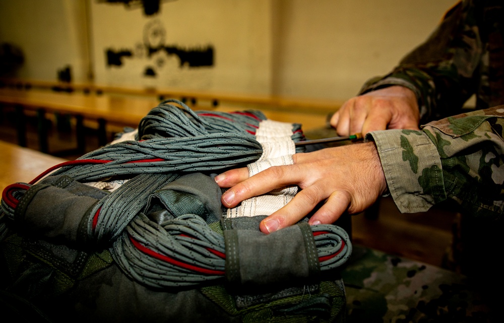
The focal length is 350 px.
The span of the metal packing tool from edge to edge is 0.7 centimeters.
Going straight from the white webbing strap near (269, 158) to the rolled sleeve cuff near (410, 169) covers 15.7 centimeters.
In this image, the depth of the rolled sleeve cuff near (410, 169) is roughly 38.3 centimeters.
